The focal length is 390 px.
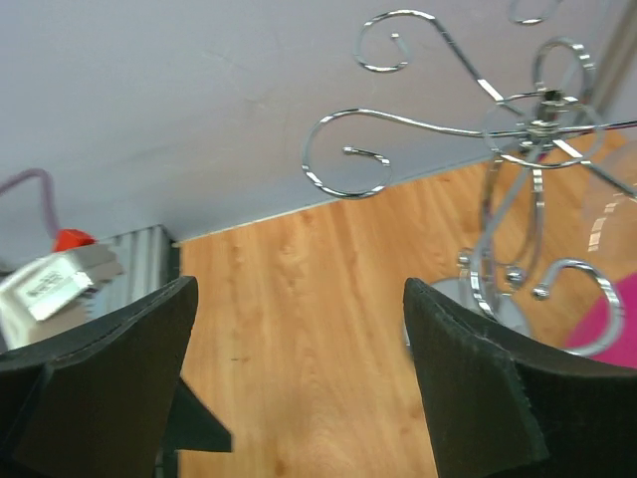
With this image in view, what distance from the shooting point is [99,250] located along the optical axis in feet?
0.756

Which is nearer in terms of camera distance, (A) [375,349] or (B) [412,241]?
(A) [375,349]

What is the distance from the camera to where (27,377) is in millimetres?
61

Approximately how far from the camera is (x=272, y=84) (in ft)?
1.597

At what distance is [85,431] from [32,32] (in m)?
0.467

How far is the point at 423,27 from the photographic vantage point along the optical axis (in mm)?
465

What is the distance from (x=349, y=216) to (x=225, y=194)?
20.3cm

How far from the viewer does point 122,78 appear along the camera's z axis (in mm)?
445

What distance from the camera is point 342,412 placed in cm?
44.1

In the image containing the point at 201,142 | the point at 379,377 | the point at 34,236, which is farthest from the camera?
the point at 34,236

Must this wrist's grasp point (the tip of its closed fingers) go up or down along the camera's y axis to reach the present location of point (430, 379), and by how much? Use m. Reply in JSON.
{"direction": "down", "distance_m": 0.023}

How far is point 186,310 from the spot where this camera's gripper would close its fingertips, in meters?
0.042

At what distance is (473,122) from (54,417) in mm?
643

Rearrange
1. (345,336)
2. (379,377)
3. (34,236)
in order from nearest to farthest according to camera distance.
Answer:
(379,377), (345,336), (34,236)

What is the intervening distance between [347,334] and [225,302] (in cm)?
18.2

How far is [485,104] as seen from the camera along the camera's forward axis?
577 mm

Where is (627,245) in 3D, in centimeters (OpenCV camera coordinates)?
(39.7, 1.2, 48.7)

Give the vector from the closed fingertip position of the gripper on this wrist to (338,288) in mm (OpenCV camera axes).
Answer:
(38, 51, 381)

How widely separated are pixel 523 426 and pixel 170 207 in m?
0.626

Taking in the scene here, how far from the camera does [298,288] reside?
1.777ft

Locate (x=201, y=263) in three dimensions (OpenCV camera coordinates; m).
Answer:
(-0.176, 0.042, 0.596)

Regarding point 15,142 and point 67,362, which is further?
point 15,142

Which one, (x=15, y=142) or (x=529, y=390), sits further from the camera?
(x=15, y=142)

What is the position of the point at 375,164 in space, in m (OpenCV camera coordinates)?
(0.096, -0.115, 0.621)

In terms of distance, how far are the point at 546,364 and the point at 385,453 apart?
15.90 inches

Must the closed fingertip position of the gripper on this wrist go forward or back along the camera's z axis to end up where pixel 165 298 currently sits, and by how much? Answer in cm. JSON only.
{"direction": "back", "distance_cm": 3.1}

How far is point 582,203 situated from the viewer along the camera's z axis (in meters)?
0.533
